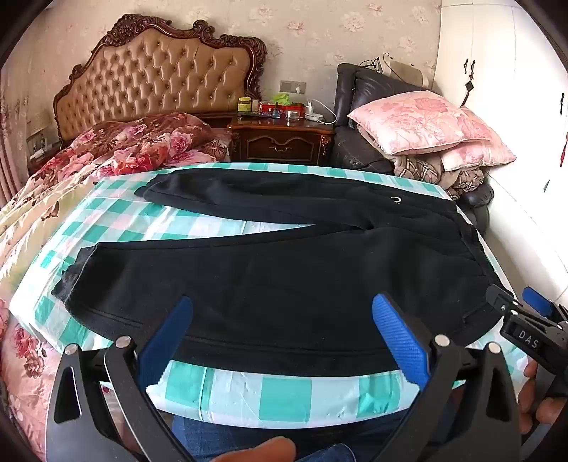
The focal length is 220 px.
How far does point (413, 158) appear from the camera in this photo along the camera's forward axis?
76.0cm

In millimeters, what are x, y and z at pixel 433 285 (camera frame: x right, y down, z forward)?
(245, 84, 291)

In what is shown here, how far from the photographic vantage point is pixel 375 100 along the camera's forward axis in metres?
0.918

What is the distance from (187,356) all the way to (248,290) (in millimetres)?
125

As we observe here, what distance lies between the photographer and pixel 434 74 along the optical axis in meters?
1.055

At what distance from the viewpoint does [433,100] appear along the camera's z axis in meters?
0.691

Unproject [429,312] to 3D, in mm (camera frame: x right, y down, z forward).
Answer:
(215, 117, 258)

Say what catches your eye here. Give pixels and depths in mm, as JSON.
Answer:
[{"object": "checkered cloth", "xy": [284, 395], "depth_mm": 196}, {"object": "black fleece pants", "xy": [284, 284], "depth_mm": 305}]

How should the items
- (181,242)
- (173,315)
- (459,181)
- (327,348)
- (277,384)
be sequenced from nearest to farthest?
(173,315) < (277,384) < (327,348) < (181,242) < (459,181)

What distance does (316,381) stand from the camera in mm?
208

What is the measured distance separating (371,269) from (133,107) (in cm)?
185.7

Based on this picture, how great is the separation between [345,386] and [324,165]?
1.165 meters

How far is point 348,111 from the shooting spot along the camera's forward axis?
1.114 meters

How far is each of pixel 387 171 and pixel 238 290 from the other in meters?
0.735

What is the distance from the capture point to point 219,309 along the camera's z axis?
270mm

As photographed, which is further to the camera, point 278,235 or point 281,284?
point 278,235

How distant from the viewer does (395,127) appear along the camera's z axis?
0.714 metres

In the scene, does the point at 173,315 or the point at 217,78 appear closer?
the point at 173,315
